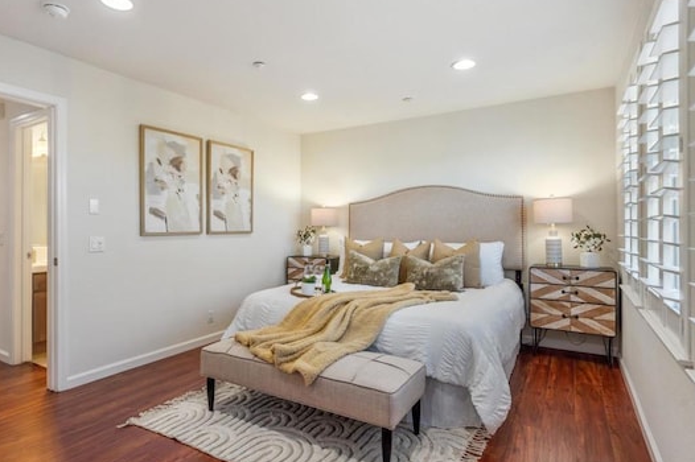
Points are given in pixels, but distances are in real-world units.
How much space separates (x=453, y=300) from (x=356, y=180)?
8.13 feet

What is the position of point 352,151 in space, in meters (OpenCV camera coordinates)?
(0.05, -0.99, 5.25)

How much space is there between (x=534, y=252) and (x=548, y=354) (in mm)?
951

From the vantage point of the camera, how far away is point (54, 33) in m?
2.62

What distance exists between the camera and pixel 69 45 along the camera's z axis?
2802 mm

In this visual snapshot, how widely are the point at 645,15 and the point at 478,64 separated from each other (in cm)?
106

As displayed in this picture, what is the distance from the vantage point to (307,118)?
479cm

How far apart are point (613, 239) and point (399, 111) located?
7.74 feet

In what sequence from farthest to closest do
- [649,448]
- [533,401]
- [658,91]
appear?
[533,401] → [649,448] → [658,91]

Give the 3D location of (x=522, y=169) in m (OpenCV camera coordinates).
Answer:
(1.74, -0.62, 4.36)

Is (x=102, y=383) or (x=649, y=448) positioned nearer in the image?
(x=649, y=448)

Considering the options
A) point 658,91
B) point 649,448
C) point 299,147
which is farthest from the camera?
point 299,147

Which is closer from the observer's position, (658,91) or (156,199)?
(658,91)

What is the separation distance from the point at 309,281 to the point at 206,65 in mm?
1840

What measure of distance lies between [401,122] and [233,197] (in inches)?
82.2

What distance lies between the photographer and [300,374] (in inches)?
89.3

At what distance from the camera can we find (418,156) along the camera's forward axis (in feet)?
15.8

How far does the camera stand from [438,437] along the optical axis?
2.45 m

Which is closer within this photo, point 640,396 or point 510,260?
point 640,396

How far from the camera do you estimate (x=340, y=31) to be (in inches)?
105

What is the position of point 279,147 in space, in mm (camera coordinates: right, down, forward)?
(-850, -1045, 5253)

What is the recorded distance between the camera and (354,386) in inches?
84.2

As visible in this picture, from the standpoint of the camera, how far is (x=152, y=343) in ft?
12.2
